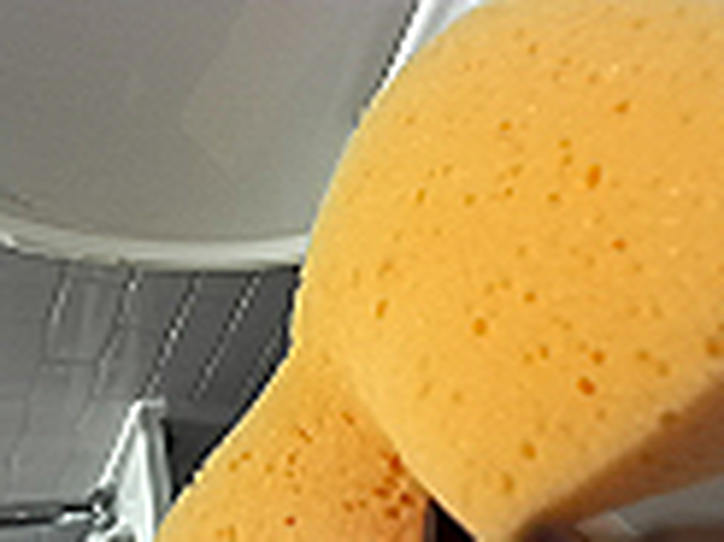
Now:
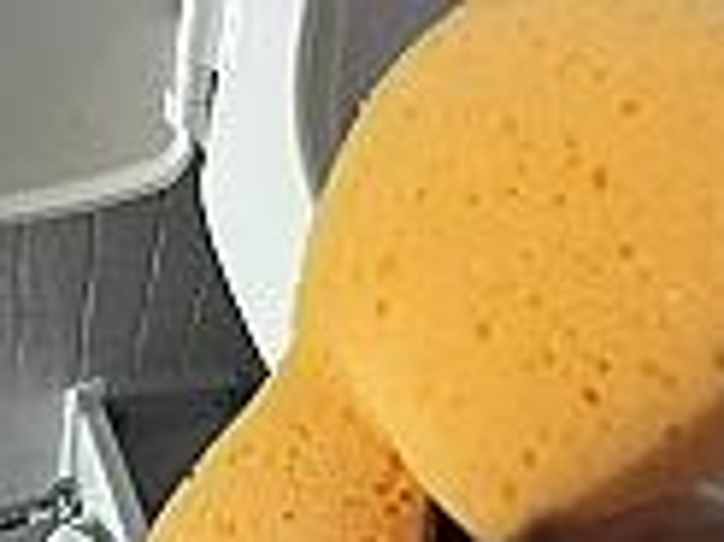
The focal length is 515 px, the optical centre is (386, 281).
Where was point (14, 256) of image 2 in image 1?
[130, 273]
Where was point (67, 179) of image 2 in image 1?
[233, 241]
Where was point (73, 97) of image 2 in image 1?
[259, 176]
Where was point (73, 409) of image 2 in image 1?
[134, 423]
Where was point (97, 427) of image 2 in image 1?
[151, 444]
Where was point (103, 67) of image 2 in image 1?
[290, 156]
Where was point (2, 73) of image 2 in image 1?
[212, 149]
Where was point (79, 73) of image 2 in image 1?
[270, 158]
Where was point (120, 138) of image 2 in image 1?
[285, 214]
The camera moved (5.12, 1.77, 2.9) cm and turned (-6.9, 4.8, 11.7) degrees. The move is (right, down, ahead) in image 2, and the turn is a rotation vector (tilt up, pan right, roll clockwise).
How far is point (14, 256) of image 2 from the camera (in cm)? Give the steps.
Match in image 1: (130, 273)
Lens distortion: small
Corrected for the turn = (130, 273) rotated by (6.9, -4.8, -11.7) degrees = (71, 269)
Shift in x = 71 − 14 = 57 px
Pixels from centre = 71 − 386 = -315 px
Depth = (focal length × move right − pixels from centre × move ahead) / shift = (515 × 5.12 − (-315) × 2.9) / 57 = (2636.8 − (-913.5)) / 57 = 3550.3 / 57 = 62.3 cm
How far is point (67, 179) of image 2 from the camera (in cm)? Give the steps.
Match in image 1: (233, 241)
Lens distortion: small
Corrected for the turn = (233, 241) rotated by (6.9, -4.8, -11.7) degrees = (171, 214)
Shift in x = 171 − 67 = 104 px
Pixels from centre = 171 − 386 = -215 px
Depth = (focal length × move right − pixels from centre × move ahead) / shift = (515 × 5.12 − (-215) × 2.9) / 104 = (2636.8 − (-623.5)) / 104 = 3260.3 / 104 = 31.3 cm
